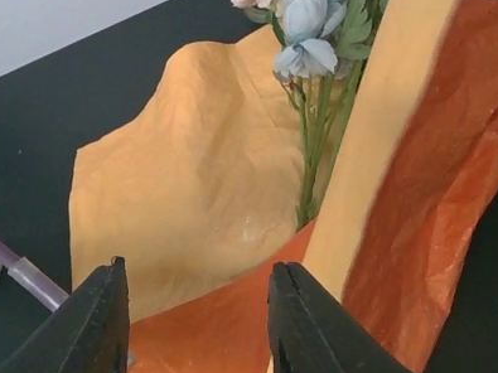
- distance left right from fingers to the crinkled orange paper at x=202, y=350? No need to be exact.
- right by 8 mm
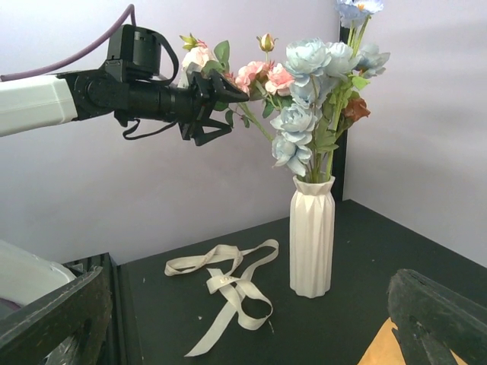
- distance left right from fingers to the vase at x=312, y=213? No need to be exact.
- right by 114 mm
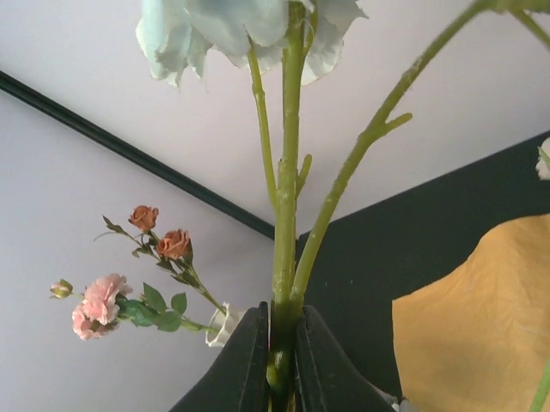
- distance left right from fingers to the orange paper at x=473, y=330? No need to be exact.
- right by 243 mm
